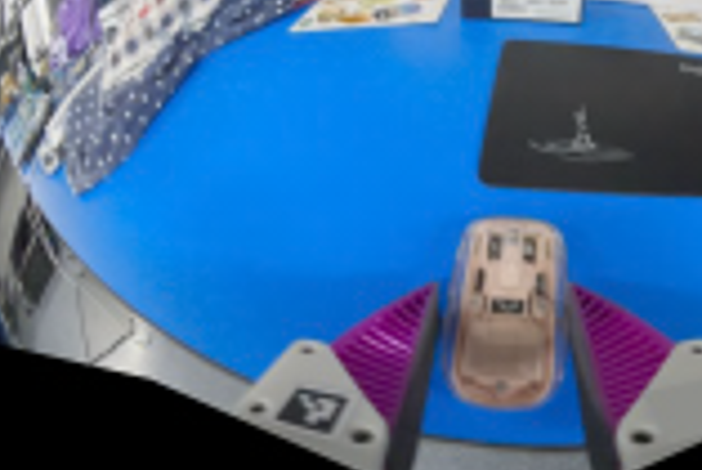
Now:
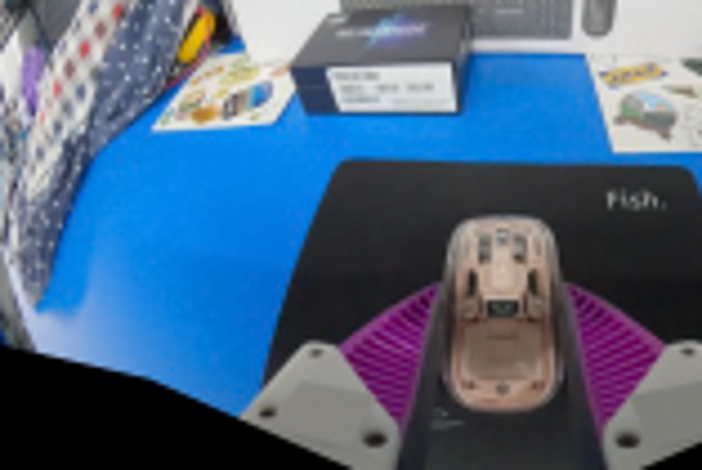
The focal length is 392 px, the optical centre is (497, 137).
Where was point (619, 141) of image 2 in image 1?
[682, 45]
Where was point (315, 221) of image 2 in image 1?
[499, 67]
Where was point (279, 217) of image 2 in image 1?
[465, 67]
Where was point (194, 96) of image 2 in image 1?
[332, 10]
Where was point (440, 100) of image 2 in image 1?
[568, 14]
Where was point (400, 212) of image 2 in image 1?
[559, 64]
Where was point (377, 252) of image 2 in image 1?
[552, 80]
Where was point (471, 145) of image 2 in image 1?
[592, 39]
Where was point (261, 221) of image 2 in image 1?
[449, 70]
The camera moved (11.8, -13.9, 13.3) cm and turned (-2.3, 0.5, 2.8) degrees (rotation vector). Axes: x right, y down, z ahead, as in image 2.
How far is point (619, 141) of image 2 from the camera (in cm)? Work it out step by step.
In image 1: (682, 45)
Lens distortion: too large to triangulate
Depth by eye ≈ 28.8 cm
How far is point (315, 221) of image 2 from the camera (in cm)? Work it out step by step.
In image 1: (499, 67)
Lens distortion: too large to triangulate
Depth by eye ≈ 24.0 cm
